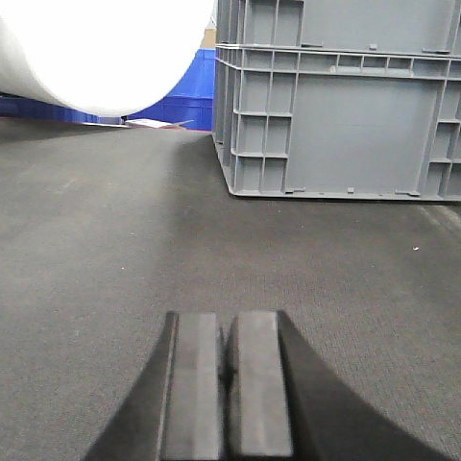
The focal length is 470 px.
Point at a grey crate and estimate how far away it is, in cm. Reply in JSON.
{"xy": [355, 96], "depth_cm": 72.4}
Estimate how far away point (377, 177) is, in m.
0.769
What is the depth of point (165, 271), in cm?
52.3
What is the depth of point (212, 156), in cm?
104.5
